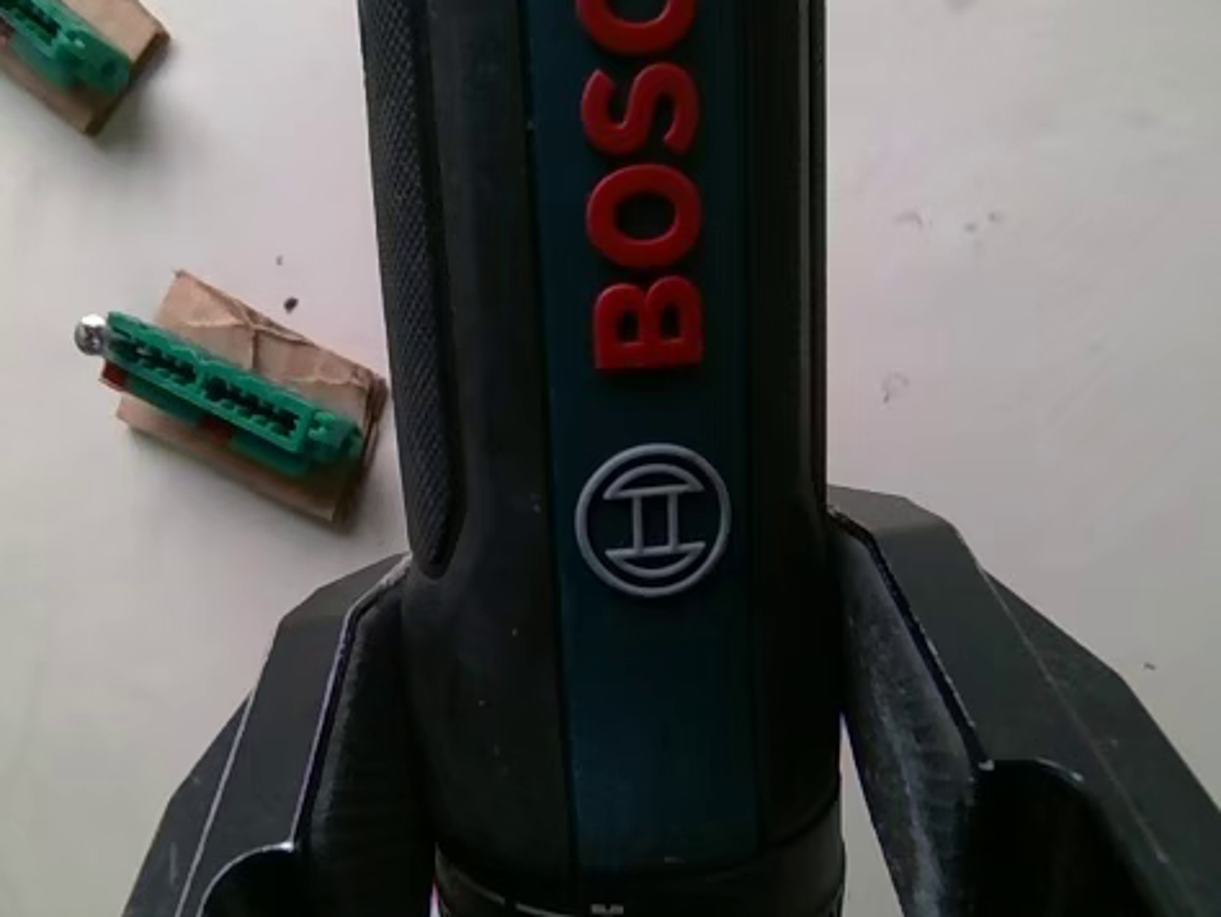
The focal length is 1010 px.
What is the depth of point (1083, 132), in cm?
14.2
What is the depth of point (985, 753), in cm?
6.1
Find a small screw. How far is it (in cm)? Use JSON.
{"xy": [91, 330], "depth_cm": 16.7}
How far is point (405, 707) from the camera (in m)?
0.083
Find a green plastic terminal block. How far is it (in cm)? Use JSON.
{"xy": [171, 374], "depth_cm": 16.4}
